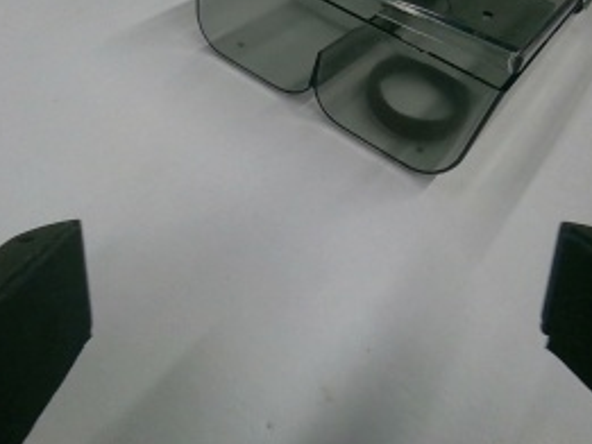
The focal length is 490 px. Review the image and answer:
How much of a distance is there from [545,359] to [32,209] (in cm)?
15.9

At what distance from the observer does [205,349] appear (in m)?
0.13

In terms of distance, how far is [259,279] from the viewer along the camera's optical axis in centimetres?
14.6

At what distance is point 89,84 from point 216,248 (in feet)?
0.29

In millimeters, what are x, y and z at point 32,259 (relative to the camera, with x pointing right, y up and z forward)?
(-39, -6, 71)

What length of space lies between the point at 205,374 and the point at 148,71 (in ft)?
0.42

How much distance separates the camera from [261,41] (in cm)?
18.7

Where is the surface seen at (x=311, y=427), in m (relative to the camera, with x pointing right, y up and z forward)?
(0.004, -0.051, 0.124)

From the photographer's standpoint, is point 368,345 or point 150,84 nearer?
point 368,345

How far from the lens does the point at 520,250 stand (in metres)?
0.17

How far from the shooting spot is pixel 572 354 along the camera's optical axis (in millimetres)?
89

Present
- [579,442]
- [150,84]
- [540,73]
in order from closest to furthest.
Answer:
[579,442]
[150,84]
[540,73]

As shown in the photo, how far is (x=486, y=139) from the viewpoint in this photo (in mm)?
204

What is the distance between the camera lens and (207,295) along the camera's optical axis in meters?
0.14

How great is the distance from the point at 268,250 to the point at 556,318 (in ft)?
0.27

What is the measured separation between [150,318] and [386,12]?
0.372 feet

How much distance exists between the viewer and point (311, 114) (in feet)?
0.64

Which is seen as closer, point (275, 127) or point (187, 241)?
point (187, 241)

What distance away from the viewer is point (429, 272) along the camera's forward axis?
0.518 ft

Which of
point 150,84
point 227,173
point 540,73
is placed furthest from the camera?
point 540,73

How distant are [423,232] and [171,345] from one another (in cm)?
8.9

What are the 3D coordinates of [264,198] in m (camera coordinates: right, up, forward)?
(-0.011, 0.008, 0.166)

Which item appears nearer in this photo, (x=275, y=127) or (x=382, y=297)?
(x=382, y=297)
